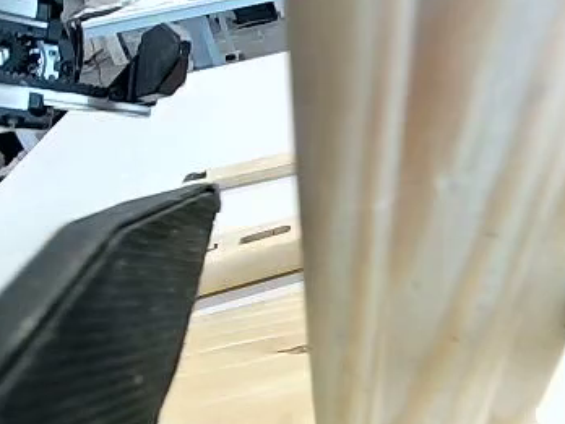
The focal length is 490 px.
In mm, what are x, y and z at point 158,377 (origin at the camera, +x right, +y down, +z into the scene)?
(-19, 26, 85)

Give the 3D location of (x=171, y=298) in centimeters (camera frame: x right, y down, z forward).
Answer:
(-1.8, 1.4, 8.7)

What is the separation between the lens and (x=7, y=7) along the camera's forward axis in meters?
0.238

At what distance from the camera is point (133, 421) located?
79mm

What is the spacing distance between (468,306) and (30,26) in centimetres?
24.9

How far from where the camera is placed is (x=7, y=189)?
23.18 inches

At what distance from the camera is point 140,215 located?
81 millimetres

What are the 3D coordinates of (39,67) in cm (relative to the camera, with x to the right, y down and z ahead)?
(-11.1, -6.8, 25.1)

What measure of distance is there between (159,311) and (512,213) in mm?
56

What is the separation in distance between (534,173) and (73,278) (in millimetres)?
57

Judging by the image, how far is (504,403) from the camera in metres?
0.076

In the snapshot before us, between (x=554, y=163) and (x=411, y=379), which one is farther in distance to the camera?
(x=411, y=379)

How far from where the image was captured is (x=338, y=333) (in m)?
0.070

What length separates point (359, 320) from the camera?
68mm

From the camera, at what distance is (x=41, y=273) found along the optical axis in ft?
0.228

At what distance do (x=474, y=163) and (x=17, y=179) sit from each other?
63.4cm

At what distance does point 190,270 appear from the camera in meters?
0.095

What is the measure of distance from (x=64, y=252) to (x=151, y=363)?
0.022m
